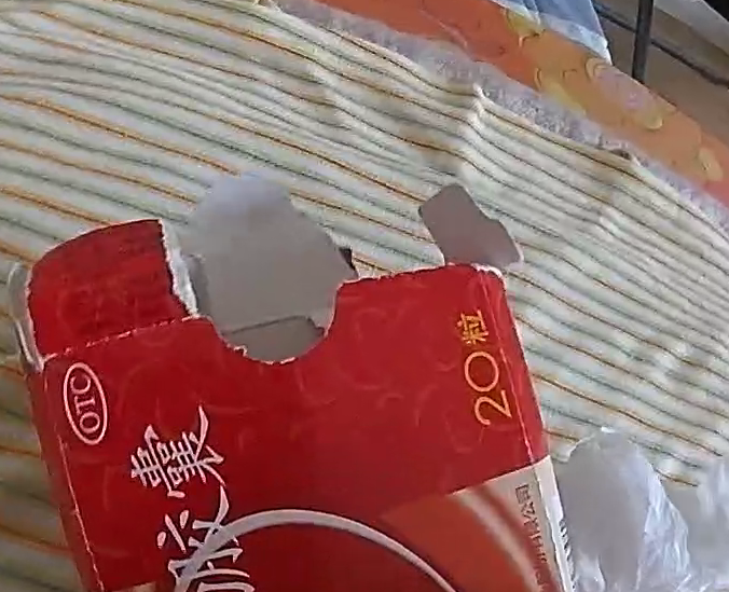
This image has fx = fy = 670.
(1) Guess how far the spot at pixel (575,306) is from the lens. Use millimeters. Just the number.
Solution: 230
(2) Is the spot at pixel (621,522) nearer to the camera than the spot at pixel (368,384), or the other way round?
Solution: spot at pixel (368,384)
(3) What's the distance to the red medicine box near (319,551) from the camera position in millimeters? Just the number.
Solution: 93
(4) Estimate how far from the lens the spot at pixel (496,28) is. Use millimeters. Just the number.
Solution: 366
